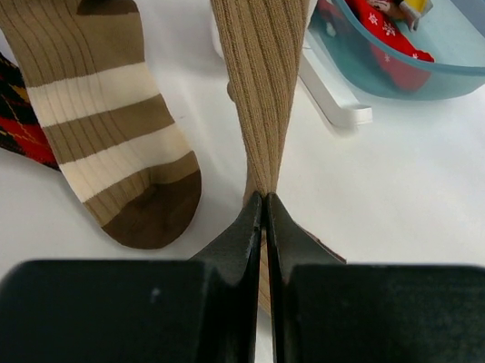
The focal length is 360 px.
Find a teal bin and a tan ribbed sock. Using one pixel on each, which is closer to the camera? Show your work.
Teal bin: pixel (475, 44), depth ~ 43.9 cm
Tan ribbed sock: pixel (123, 156), depth ~ 20.3 cm
Depths: 20.3 < 43.9
Closer: tan ribbed sock
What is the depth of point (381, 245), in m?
0.277
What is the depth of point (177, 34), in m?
0.316
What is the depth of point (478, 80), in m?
0.348
